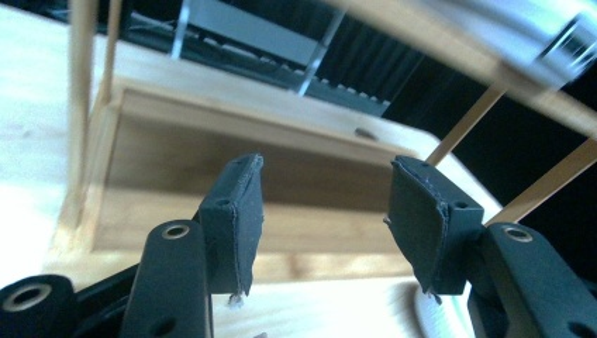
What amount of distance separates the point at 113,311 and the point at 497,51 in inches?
6.52

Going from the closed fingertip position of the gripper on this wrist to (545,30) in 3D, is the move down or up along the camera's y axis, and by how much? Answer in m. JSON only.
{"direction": "up", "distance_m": 0.065}

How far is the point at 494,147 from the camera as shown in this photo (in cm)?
101.8

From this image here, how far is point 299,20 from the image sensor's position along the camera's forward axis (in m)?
1.588

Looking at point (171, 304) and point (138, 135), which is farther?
point (138, 135)

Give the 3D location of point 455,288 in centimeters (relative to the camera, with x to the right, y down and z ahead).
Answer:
(4.1, 3.1, 8.0)

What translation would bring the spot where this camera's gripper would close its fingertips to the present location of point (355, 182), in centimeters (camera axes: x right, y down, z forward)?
(6.0, 0.8, 25.9)

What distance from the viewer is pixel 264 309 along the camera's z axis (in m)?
0.208

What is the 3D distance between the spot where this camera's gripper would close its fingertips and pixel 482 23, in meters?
0.099

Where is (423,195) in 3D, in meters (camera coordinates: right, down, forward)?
(0.034, 0.007, 0.084)

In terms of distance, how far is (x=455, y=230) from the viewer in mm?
74

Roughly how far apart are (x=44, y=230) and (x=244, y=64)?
1.782m

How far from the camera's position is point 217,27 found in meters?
1.526

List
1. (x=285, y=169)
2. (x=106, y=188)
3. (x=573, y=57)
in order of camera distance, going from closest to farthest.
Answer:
(x=573, y=57) < (x=106, y=188) < (x=285, y=169)

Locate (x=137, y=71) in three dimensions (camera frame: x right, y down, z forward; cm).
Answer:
(-18.5, -11.3, 34.8)

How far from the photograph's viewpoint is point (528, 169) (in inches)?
35.58

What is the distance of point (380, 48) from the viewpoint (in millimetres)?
1952

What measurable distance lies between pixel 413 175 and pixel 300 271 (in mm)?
163

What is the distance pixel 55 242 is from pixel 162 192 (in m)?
0.076

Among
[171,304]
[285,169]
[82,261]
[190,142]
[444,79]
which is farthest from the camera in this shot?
[444,79]

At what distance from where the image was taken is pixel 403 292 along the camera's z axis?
0.280 meters

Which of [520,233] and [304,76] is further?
[304,76]

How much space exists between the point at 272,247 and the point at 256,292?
0.039 metres

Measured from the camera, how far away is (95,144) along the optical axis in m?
0.235

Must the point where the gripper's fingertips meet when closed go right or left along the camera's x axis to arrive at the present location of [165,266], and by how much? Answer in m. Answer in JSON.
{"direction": "left", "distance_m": 0.035}

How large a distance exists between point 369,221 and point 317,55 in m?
1.521
